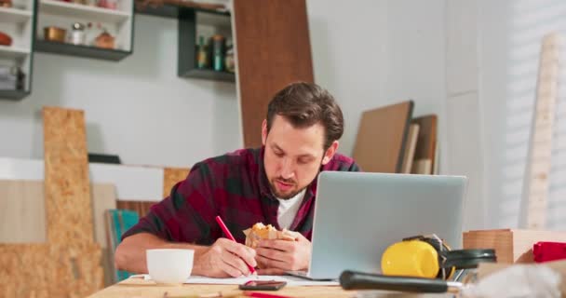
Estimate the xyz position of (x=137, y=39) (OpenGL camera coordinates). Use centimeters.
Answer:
(-99, 74, -481)

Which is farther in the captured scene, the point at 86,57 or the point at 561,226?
the point at 86,57

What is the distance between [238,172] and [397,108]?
2554 mm

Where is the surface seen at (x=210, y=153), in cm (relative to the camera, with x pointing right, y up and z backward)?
(-50, -3, -495)

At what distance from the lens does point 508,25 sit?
4.11m

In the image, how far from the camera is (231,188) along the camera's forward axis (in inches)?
95.9

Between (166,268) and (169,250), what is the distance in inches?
1.6

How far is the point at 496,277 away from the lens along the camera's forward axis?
0.94 m

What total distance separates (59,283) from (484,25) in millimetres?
2895

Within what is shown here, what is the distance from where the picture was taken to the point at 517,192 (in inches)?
156

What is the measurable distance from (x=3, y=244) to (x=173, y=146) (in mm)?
1331

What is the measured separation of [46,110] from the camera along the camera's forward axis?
4.32 metres

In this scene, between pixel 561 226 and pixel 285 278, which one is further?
pixel 561 226

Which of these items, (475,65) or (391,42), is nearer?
(475,65)

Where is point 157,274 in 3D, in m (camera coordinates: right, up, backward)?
(-0.27, -0.27, -1.51)

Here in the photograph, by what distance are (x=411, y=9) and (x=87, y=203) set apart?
2.60 metres

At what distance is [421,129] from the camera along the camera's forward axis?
4793mm

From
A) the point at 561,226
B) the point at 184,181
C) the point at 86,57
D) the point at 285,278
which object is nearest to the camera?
the point at 285,278

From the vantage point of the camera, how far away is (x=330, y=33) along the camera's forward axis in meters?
5.28

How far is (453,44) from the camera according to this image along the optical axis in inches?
173

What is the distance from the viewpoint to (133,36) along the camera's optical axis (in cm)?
466

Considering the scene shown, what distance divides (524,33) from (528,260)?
2.65m

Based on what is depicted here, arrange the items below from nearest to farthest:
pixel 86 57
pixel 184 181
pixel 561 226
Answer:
1. pixel 184 181
2. pixel 561 226
3. pixel 86 57
